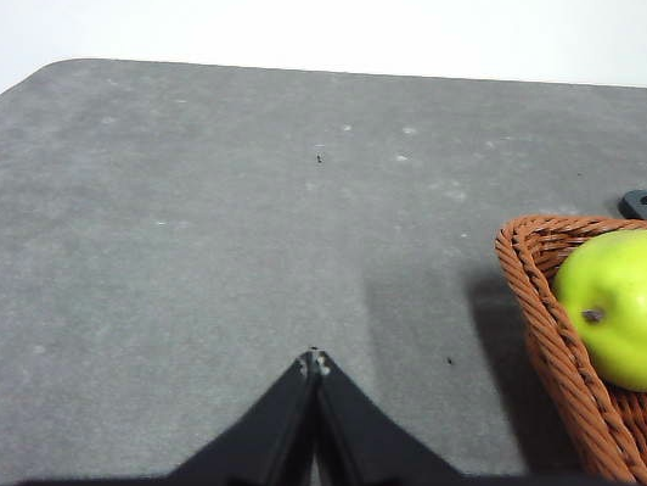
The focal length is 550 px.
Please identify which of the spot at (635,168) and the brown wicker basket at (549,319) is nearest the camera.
The brown wicker basket at (549,319)
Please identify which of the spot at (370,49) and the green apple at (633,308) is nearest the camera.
The green apple at (633,308)
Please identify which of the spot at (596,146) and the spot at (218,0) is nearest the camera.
The spot at (596,146)
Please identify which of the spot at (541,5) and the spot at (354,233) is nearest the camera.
The spot at (354,233)
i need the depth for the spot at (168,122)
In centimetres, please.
Approx. 55.5 cm
